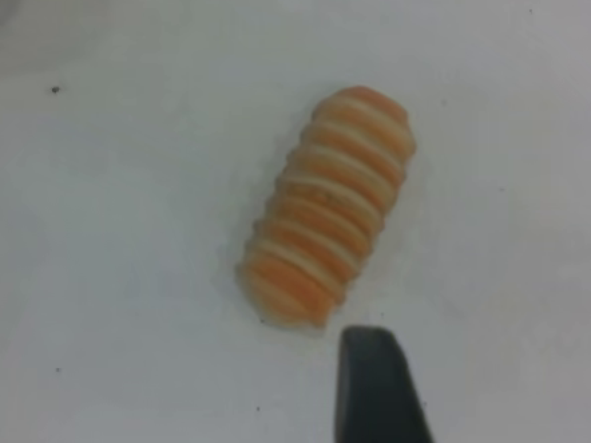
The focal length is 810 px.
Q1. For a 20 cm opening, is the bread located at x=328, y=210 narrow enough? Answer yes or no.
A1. Yes

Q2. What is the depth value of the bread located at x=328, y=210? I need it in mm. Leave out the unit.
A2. 425

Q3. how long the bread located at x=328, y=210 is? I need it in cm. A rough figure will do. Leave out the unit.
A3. 14

